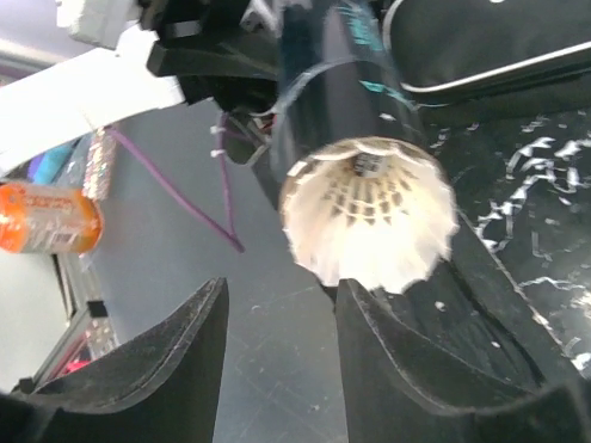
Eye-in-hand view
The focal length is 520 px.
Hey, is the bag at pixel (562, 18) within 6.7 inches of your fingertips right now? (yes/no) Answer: no
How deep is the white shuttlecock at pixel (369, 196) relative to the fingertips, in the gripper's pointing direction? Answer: Looks like 6.5 centimeters.
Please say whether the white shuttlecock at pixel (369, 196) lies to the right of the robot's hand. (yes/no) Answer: yes
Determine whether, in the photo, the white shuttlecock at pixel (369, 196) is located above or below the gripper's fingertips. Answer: The white shuttlecock at pixel (369, 196) appears above the gripper's fingertips in the photo.
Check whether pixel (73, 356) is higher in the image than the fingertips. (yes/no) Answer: No.
